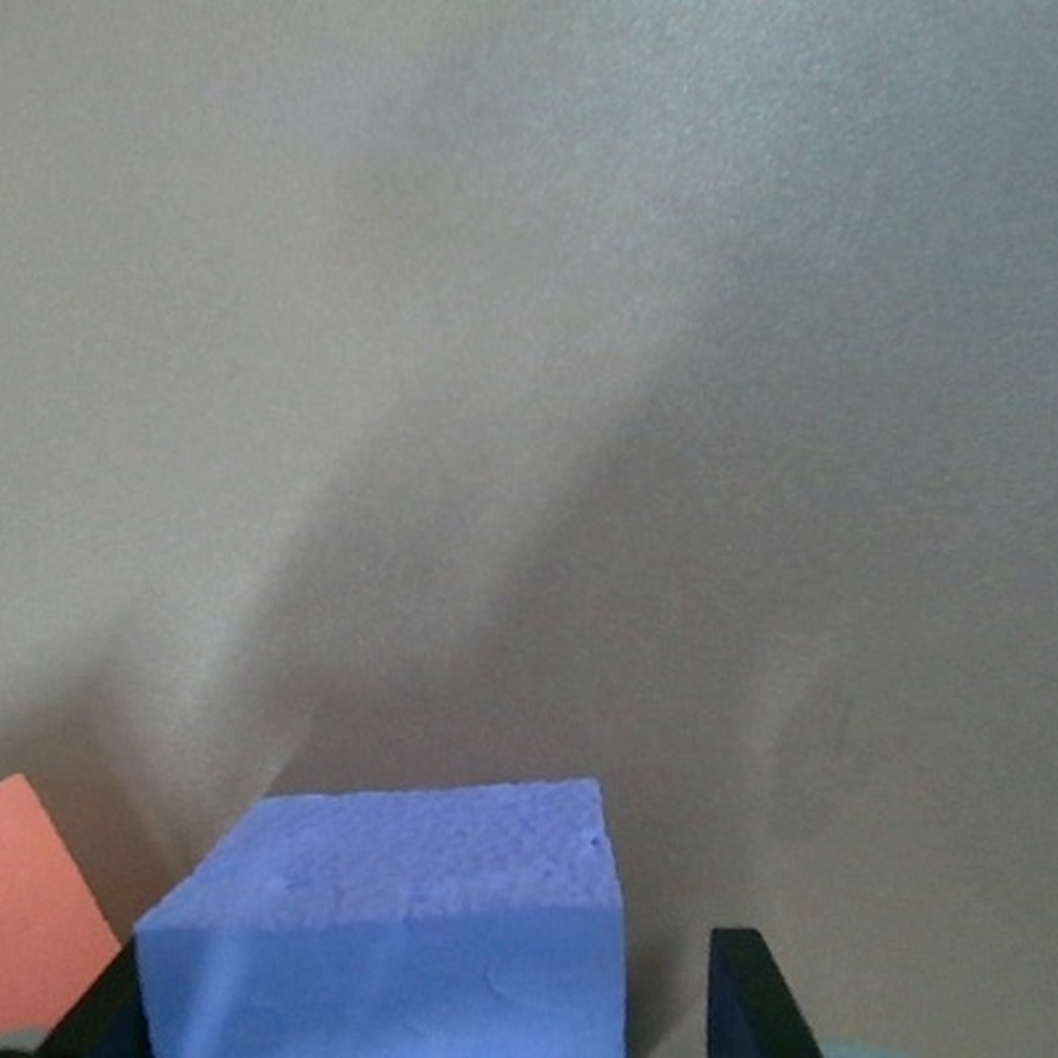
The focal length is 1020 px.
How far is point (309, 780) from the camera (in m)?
0.184
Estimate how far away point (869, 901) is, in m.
0.182
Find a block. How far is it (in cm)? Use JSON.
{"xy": [382, 982], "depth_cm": 12.5}
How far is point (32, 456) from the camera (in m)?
0.178
